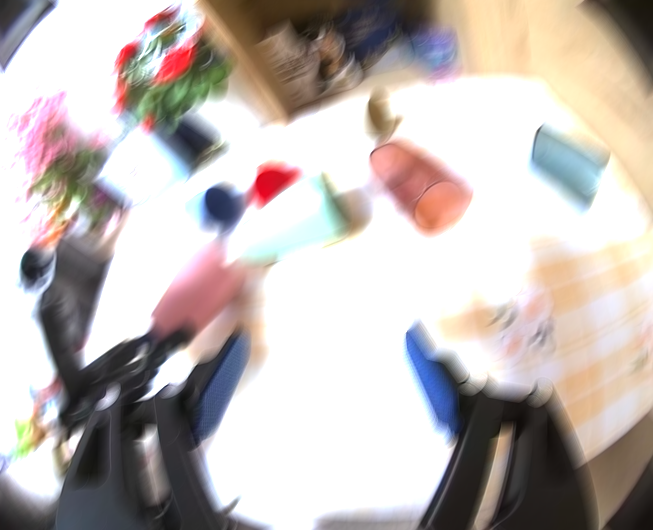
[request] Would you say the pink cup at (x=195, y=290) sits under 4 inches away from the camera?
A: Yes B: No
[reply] B
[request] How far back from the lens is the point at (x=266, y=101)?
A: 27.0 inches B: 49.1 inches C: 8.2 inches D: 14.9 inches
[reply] D
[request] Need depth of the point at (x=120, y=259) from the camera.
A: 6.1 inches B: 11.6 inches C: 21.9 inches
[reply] C
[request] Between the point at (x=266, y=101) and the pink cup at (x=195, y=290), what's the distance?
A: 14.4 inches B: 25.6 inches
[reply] A
